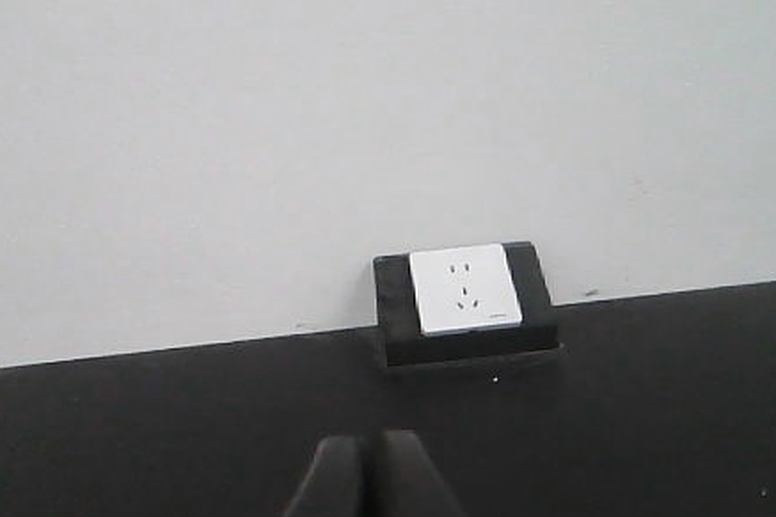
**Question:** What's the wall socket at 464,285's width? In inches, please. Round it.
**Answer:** 3 inches.

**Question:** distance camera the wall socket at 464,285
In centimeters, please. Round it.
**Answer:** 76 centimeters.

